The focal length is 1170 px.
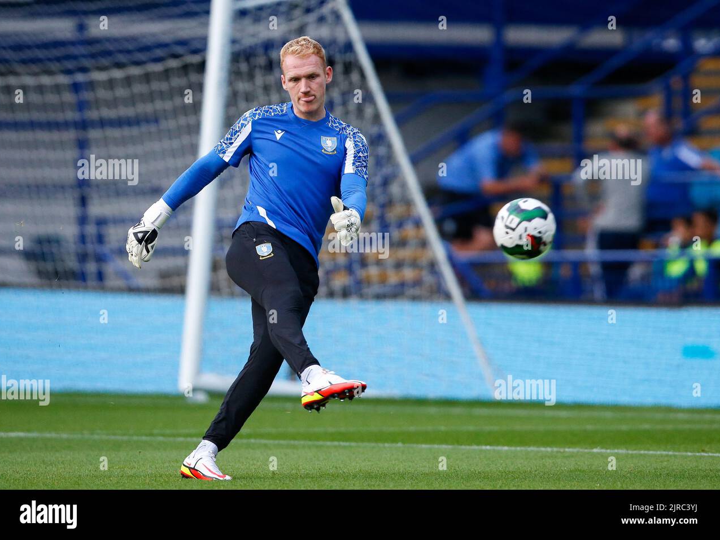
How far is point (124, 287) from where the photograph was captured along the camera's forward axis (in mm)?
13473

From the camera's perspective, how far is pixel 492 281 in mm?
13986

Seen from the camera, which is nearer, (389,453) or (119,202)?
(389,453)

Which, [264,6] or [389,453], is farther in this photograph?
[264,6]

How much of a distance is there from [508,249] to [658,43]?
14088mm

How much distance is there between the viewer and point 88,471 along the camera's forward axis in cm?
597

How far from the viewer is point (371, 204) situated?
1239 cm

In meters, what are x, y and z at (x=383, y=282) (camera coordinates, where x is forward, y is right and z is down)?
(12.55, 0.26, 0.14)

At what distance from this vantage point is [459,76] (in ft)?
75.5

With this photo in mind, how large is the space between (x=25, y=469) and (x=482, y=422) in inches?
177

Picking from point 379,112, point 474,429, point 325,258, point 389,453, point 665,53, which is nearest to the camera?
point 389,453

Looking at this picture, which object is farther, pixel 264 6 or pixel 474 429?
pixel 264 6

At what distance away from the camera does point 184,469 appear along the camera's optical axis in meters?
5.65

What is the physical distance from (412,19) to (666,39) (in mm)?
4489

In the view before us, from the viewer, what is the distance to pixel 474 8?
20362 mm

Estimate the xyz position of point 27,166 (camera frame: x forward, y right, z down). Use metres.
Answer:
(17.15, -4.88, -1.52)

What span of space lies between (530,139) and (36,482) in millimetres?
14816

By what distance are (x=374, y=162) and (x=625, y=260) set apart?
2872 millimetres

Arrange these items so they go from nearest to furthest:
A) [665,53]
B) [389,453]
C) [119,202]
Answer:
[389,453] < [119,202] < [665,53]

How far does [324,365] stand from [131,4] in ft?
19.5

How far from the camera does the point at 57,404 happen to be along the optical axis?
11082 mm

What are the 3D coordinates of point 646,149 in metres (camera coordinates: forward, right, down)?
(15.11, 3.71, -1.55)

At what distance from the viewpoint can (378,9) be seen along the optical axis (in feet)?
64.7
